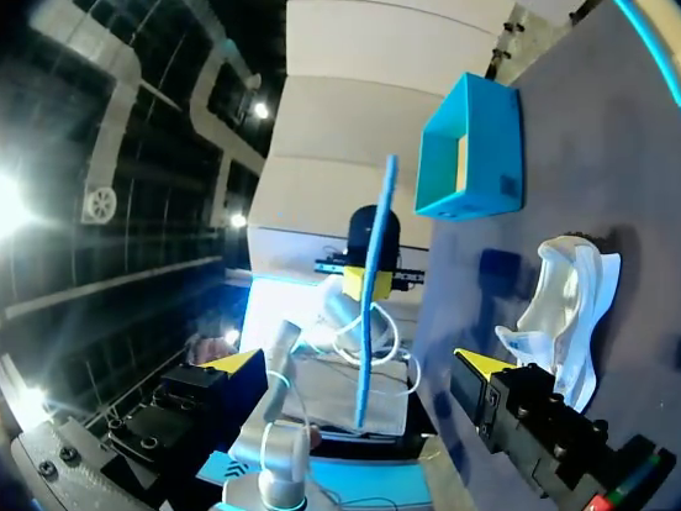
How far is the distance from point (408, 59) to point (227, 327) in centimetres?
586.1

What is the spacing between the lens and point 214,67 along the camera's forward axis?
3.25m

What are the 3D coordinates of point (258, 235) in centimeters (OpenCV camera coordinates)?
(-65.4, -16.2, 199.7)

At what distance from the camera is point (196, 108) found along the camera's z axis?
340.8 cm

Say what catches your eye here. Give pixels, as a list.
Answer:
- insole [368, 312]

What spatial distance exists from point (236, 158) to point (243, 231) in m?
1.60

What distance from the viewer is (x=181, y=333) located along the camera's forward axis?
4438mm

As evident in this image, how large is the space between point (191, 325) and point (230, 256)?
1751mm

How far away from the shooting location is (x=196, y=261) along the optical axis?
459.2 centimetres

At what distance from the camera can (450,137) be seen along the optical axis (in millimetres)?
766

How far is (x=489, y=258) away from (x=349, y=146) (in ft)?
5.84

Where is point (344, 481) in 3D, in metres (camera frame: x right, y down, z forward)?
(-0.010, 2.170, 1.791)

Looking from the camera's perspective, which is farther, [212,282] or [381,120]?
[212,282]

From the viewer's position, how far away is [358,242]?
1.111 feet

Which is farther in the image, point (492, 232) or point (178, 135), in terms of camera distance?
point (178, 135)

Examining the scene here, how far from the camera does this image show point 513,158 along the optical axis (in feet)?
1.38

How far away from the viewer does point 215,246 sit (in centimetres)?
497.5

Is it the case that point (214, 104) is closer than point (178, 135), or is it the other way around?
point (178, 135)
